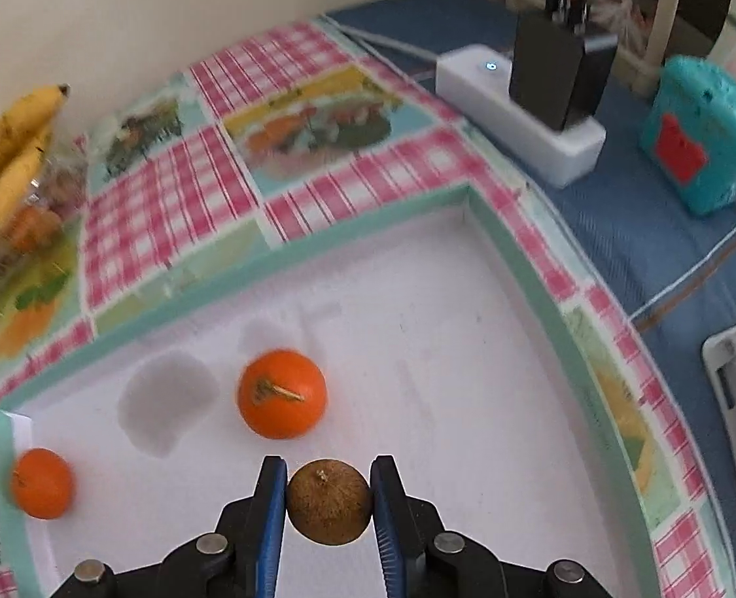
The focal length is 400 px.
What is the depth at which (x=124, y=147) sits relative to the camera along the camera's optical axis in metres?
0.29

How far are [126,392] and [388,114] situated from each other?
22.7cm

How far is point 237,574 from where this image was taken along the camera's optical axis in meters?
0.06

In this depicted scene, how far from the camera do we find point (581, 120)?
0.20 meters

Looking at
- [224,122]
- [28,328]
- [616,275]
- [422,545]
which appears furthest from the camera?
[224,122]

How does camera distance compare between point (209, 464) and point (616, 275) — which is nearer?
point (209, 464)

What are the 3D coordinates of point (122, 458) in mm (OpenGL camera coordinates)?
(-124, -78, -164)

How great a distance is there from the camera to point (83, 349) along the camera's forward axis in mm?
164

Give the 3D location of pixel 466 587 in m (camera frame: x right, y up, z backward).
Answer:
(0.019, -0.050, -0.056)

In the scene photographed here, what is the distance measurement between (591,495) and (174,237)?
10.00 inches

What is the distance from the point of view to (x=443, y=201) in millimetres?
181

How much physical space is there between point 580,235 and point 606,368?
74 millimetres

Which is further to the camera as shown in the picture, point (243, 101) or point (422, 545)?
point (243, 101)

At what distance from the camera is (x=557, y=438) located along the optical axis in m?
0.15

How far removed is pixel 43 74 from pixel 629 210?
486mm

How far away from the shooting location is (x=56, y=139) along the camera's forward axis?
0.749 feet

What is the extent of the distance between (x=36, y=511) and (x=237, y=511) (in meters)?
0.16

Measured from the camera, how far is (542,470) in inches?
5.76

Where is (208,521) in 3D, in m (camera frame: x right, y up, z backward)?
(-0.070, -0.098, -0.148)

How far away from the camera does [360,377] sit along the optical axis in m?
0.17

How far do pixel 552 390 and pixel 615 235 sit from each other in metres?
0.10

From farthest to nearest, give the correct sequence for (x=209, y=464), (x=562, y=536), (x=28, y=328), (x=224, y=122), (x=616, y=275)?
1. (x=224, y=122)
2. (x=28, y=328)
3. (x=616, y=275)
4. (x=209, y=464)
5. (x=562, y=536)

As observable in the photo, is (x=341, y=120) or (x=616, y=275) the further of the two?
(x=341, y=120)
